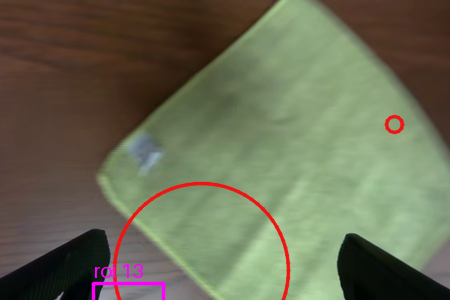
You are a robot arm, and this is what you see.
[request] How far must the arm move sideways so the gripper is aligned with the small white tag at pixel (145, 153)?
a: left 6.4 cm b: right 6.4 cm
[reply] a: left 6.4 cm
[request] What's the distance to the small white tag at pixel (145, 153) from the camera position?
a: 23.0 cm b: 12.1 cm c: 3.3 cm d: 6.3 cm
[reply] a: 23.0 cm
